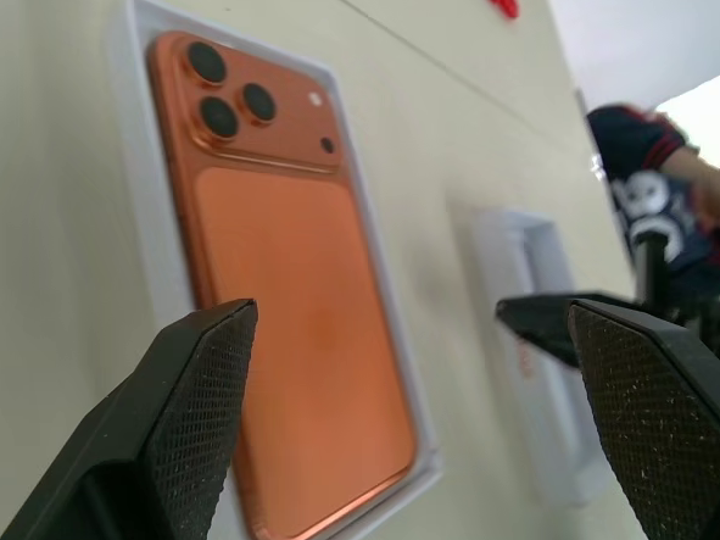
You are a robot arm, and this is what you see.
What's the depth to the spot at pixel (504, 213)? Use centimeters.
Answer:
33 centimeters.
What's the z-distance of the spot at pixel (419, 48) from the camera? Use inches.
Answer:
13 inches.
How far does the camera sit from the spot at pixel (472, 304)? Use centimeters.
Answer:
29 centimeters.
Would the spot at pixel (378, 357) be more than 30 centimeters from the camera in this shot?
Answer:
No.
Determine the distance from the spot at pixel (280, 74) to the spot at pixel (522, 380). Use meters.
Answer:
0.22 meters.
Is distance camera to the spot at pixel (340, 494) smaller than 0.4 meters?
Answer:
Yes.
